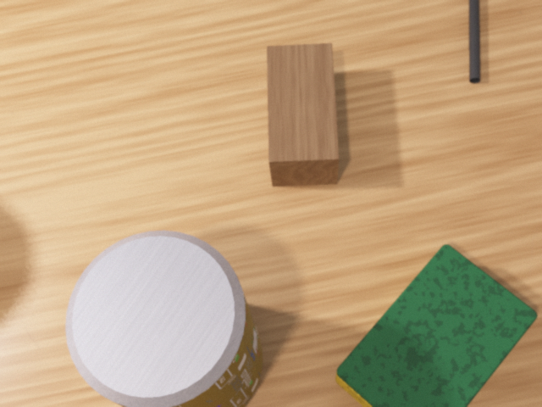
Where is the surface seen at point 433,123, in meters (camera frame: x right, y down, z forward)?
(0.098, -0.048, 0.442)

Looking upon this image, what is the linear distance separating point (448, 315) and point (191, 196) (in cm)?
16.3

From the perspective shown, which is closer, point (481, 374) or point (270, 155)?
point (481, 374)

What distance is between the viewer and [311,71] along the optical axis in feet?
1.38

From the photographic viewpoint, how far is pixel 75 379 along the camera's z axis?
1.301ft

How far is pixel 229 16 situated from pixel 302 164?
0.439ft

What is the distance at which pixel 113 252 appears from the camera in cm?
30.5

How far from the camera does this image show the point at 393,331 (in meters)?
0.37

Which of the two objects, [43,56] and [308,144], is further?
[43,56]

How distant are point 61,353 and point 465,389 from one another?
21.5 centimetres

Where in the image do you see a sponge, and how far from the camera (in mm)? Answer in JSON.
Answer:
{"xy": [437, 338], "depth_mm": 363}

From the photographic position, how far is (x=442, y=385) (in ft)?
1.16

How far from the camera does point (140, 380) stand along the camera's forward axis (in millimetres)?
285

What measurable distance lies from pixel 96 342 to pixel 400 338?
0.504 feet

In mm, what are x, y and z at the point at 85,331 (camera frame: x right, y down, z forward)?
(-75, 51, 293)

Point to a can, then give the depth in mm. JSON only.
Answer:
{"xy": [163, 325], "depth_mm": 292}

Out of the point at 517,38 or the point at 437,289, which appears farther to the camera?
the point at 517,38

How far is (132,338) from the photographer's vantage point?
291mm

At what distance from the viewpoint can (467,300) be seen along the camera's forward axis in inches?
14.56
